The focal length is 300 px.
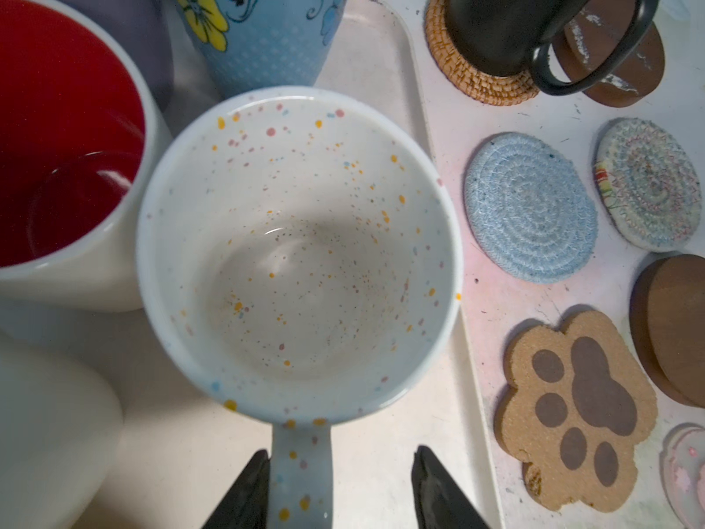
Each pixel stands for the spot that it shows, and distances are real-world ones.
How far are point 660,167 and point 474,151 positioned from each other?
17.0 cm

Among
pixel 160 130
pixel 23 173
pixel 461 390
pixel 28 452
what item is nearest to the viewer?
pixel 28 452

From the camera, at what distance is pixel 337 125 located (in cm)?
9.6

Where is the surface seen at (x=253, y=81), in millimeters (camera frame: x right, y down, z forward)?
(-47, -79, 144)

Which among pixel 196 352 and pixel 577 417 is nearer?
pixel 196 352

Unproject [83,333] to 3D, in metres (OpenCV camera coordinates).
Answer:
(-0.134, 0.032, 0.140)

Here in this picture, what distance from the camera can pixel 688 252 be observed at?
0.860 ft

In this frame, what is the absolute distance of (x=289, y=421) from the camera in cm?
7.2

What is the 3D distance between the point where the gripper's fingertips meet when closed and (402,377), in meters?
0.035

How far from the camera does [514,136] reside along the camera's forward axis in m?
0.232

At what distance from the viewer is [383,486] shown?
0.519 ft

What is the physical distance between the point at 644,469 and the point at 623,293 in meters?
0.117

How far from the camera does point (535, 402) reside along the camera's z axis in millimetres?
190

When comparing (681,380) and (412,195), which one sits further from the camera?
(681,380)

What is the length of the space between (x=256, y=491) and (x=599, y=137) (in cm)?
33.9

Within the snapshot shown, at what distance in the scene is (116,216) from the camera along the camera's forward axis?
82 millimetres

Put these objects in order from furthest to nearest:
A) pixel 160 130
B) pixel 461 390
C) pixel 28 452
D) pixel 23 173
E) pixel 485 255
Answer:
pixel 485 255, pixel 461 390, pixel 23 173, pixel 160 130, pixel 28 452

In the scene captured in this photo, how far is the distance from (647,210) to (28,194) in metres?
0.404

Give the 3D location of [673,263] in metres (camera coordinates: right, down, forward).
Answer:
(0.247, 0.000, 0.240)

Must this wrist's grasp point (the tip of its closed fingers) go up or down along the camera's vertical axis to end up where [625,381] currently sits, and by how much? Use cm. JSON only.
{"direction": "down", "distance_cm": 1.9}

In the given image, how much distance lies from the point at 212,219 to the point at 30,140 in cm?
9.8

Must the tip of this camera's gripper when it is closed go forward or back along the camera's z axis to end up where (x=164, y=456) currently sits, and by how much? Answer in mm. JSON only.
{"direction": "forward", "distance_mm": 47}

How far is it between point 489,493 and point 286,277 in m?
0.173

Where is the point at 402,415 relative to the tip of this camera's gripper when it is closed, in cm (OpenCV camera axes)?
(3.4, 2.5, 8.0)

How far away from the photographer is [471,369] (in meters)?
0.179

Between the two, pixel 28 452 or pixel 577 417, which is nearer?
pixel 28 452

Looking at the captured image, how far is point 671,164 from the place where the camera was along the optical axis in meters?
0.269
